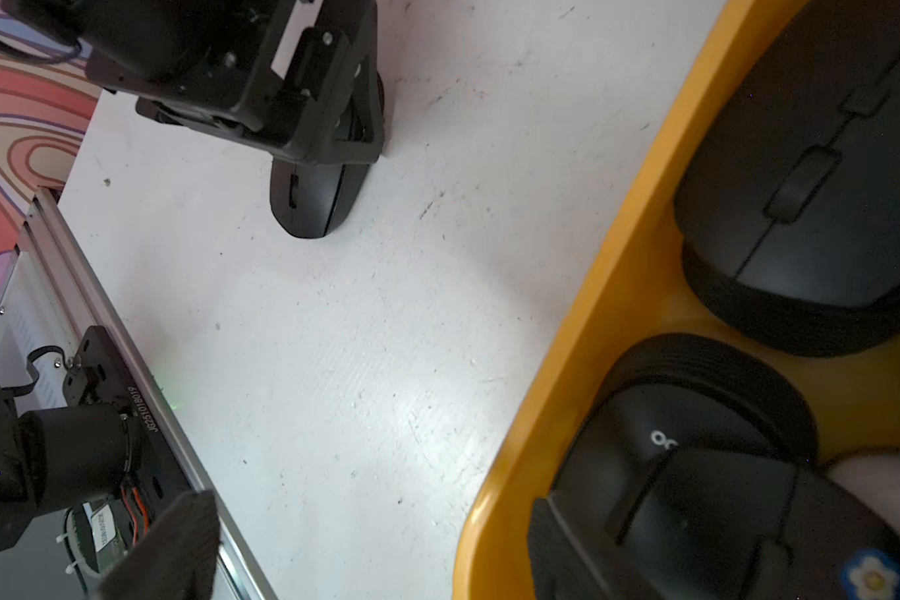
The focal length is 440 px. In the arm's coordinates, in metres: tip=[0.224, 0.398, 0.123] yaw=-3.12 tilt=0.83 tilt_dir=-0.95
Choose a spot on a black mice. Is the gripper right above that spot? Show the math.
Black mice: at (862, 165)
Going straight down, the gripper lands at: (524, 442)
Error right in the picture ≈ 0.097 m
Error up in the picture ≈ 0.073 m
Picture right, in the arm's axes = (cos(yaw), sin(yaw)) = (cos(-3.12), sin(-3.12)) = (-1.000, -0.022)
Picture up, in the arm's axes = (-sin(yaw), cos(yaw)) = (0.022, -1.000)
Move = error right × picture right + error up × picture up = 0.097 × (-1.000, -0.022) + 0.073 × (0.022, -1.000) = (-0.095, -0.075) m
Goal = tip + move = (0.224, 0.398) + (-0.095, -0.075) = (0.129, 0.323) m
Distance to move = √((-0.095)² + (-0.075)²) = 0.121 m
Lined up (within 0.02 m)? 0.121 ≥ 0.02, so no
